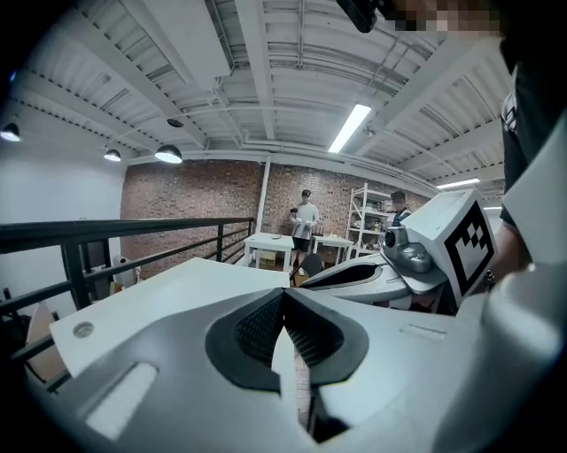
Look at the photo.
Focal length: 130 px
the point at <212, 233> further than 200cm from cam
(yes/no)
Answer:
Yes.
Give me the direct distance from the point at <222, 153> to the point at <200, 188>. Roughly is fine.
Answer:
108cm.
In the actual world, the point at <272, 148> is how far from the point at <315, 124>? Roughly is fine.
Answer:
105cm.
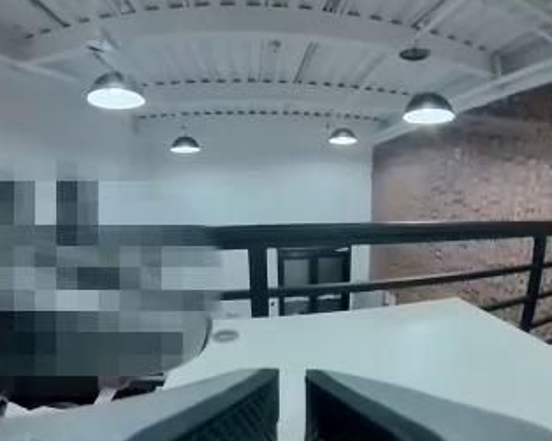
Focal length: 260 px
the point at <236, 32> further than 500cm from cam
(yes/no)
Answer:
No.
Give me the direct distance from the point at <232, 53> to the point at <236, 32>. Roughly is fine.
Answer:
96cm.
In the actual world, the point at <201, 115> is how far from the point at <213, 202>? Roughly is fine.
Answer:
182cm.
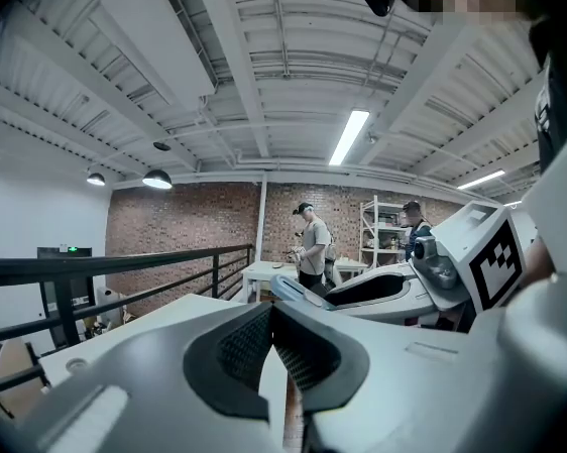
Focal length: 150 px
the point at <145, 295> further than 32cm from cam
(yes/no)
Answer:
Yes.
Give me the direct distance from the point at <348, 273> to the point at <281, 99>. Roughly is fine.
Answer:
330cm.
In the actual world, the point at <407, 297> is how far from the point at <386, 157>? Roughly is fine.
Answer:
398cm.
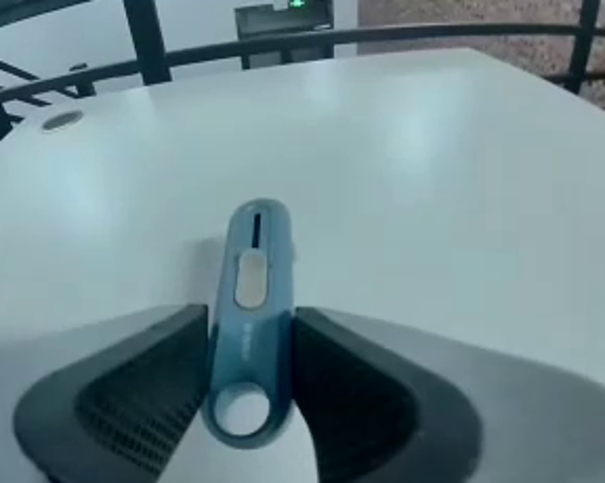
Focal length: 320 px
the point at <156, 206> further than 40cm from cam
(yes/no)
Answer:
No.
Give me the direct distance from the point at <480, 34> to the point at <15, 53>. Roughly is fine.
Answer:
503cm.
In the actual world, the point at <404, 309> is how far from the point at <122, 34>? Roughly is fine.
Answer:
539cm.
